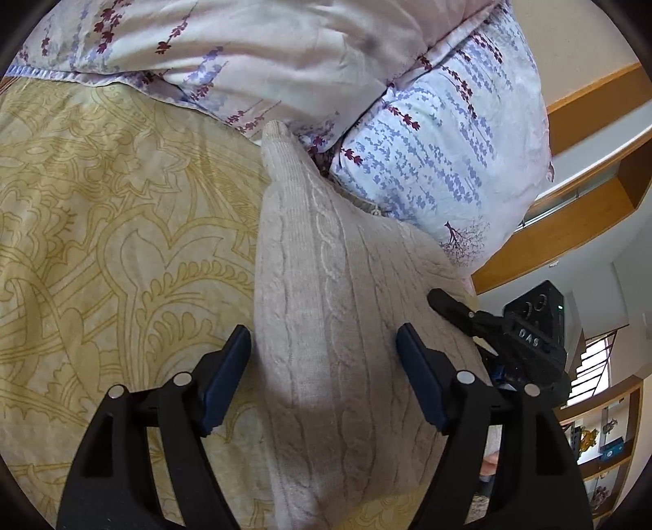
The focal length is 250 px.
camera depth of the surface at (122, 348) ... 74 millimeters.
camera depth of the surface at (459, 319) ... 179 millimeters.
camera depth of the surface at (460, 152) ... 220 millimeters.
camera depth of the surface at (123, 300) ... 81 millimeters.
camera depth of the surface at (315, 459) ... 82 millimeters.
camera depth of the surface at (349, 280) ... 125 millimeters.
